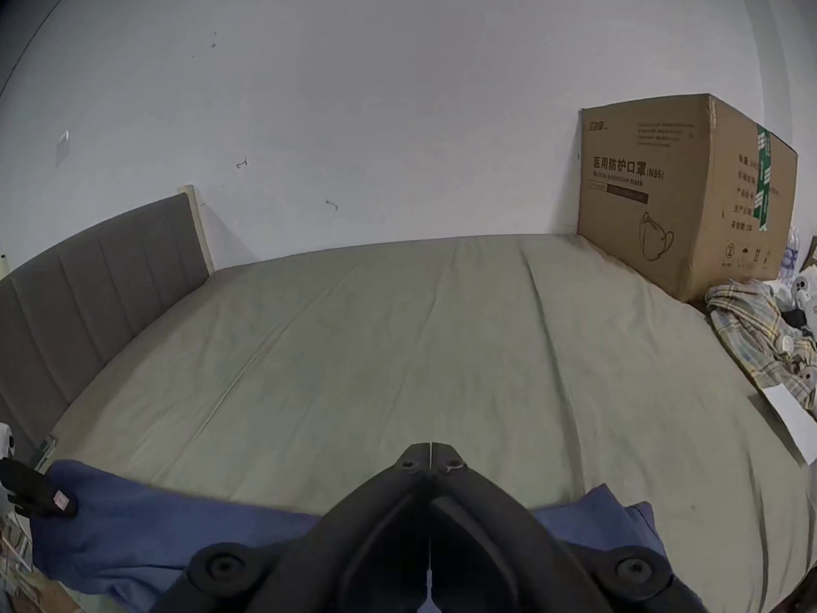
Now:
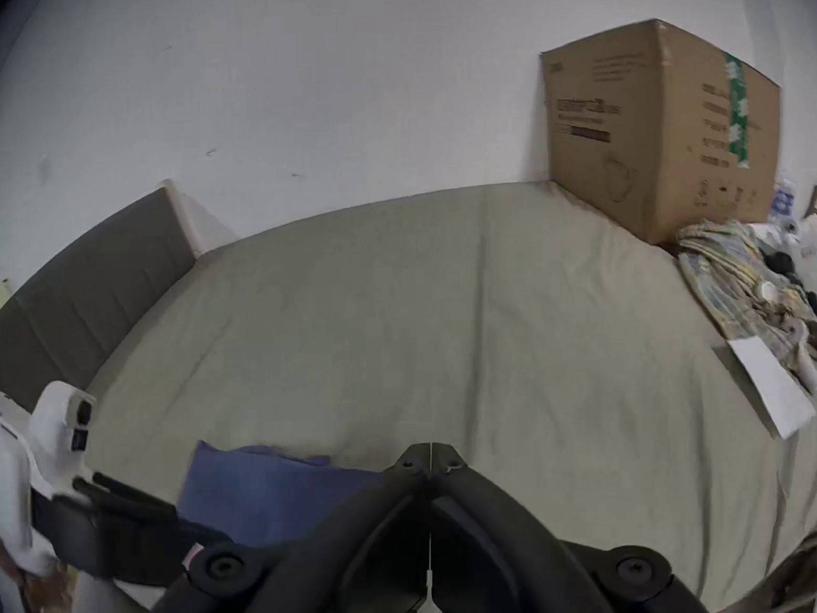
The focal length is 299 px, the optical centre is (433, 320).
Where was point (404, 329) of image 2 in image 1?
[482, 379]
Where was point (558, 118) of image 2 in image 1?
[593, 175]
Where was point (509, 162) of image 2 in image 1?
[541, 214]
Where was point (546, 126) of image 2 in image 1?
[577, 181]
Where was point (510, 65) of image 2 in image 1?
[550, 118]
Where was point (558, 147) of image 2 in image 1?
[588, 202]
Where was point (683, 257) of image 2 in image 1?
[714, 314]
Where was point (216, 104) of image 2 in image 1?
[254, 114]
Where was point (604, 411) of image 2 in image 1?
[678, 456]
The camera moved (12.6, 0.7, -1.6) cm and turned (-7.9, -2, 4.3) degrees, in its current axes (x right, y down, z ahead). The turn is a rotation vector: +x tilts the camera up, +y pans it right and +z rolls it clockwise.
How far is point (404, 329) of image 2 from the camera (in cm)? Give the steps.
Match in image 1: (482, 379)
Lens distortion: small
With the camera's turn undone = (482, 379) rotated by (7.9, 2, -4.3) degrees = (495, 333)
Shift in x = 495 − 404 = 91 px
Pixels from centre = 495 − 433 = 62 px
Depth = (focal length × move right − pixels from centre × move ahead) ÷ shift = (299 × 12.6 − 62 × (-1.6)) ÷ 91 = (3767.4 − (-99.2)) ÷ 91 = 3866.6 ÷ 91 = 42.5 cm
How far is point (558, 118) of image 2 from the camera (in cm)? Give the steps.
Match in image 1: (593, 175)
Lens distortion: too large to triangulate
Depth by eye ≈ 79.9 cm
